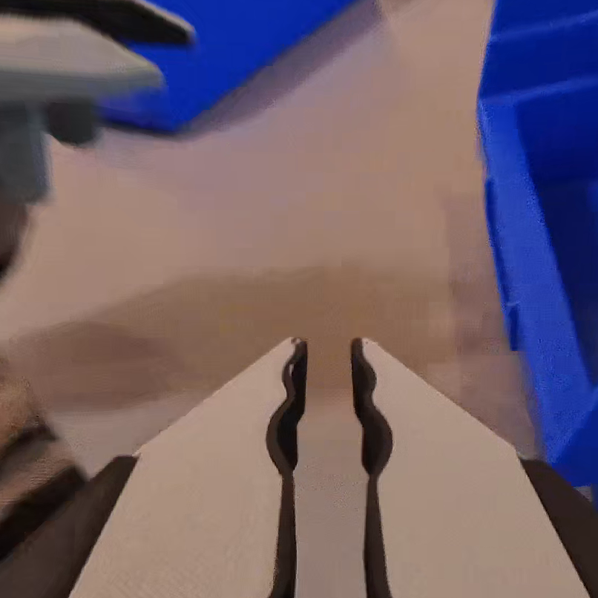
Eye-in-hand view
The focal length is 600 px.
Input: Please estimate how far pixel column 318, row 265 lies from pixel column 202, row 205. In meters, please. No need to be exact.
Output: approx 0.11 m
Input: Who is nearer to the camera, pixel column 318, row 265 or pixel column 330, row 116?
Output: Pretty sure it's pixel column 318, row 265.
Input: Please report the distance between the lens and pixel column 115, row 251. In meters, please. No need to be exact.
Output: Close to 0.39 m.
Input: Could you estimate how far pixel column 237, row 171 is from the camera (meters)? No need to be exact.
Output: Somewhere near 0.43 m.
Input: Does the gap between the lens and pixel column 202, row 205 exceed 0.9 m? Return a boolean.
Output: false
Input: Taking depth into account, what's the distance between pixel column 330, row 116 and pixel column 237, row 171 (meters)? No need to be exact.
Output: The distance is about 0.08 m.
